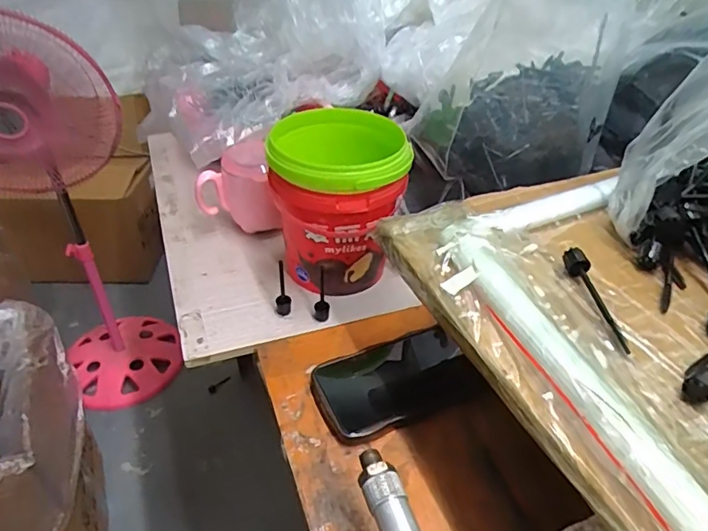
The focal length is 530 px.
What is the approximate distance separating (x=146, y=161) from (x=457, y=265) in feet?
4.17

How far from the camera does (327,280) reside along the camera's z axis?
1.735 feet

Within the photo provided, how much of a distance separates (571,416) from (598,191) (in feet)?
0.74

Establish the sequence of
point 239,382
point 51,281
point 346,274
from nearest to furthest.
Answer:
point 346,274 < point 239,382 < point 51,281

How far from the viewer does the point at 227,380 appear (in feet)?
4.25

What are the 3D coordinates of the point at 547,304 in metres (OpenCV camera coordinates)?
(0.121, 0.024, 0.330)

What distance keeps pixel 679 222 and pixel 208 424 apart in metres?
1.11

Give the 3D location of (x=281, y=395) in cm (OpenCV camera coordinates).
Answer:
(-6.1, 10.9, 44.3)

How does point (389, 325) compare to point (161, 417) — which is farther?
point (161, 417)

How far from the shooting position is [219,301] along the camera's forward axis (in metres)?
0.54

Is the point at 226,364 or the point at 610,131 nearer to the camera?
the point at 610,131

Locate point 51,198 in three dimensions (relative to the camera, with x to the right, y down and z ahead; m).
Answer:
(-0.770, -0.169, 1.343)

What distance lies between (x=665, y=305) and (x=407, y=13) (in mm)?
559

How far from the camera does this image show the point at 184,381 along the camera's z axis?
130.6cm

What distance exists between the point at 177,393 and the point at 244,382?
0.548 ft

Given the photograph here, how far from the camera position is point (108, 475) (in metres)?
1.15

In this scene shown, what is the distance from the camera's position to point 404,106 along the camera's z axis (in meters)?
0.73

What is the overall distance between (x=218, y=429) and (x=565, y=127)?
102.4cm

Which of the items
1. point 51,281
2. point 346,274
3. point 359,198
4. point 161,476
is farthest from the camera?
point 51,281

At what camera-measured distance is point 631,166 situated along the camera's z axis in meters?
0.38

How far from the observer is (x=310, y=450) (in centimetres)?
40.7

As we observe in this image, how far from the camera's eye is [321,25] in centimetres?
65.6

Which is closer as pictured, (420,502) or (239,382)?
(420,502)
